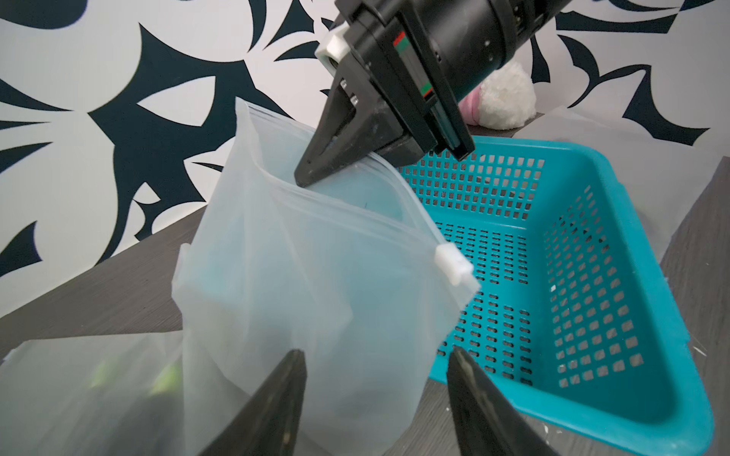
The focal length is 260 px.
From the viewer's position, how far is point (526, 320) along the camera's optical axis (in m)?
0.26

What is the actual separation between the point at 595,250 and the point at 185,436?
0.39 metres

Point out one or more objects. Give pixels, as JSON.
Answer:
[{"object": "white slider", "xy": [452, 264]}, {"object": "clear zip-top bag", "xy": [315, 276]}]

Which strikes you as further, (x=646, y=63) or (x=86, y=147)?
(x=646, y=63)

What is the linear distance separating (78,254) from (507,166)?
642 mm

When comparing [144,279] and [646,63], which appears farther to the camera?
[646,63]

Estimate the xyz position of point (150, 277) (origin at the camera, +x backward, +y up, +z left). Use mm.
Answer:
(-361, -78, 314)

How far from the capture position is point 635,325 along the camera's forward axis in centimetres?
16.5

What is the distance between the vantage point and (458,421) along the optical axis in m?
0.09

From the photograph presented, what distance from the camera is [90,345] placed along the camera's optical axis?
29.7 centimetres

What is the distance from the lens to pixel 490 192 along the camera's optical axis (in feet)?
1.09

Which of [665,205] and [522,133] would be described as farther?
[522,133]

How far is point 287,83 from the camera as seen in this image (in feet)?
1.68

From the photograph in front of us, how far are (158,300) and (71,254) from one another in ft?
0.67

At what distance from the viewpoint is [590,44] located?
466mm

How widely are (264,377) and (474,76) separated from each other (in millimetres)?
234

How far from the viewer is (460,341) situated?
0.26 metres

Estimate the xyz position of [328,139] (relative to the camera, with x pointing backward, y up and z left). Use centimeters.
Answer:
(-16.0, 4.7, 2.7)
